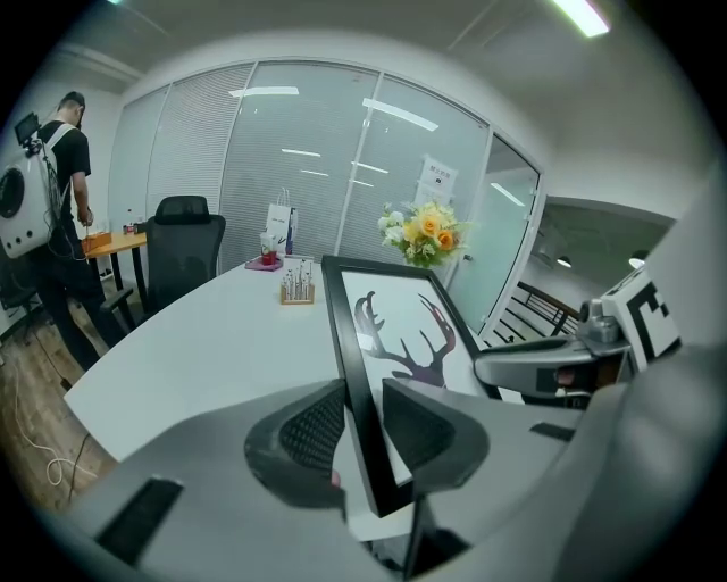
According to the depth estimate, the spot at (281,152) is 102 cm from the camera.
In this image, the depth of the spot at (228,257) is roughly 126 cm.
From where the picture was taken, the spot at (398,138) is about 104 cm away.
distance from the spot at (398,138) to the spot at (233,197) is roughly 140 cm
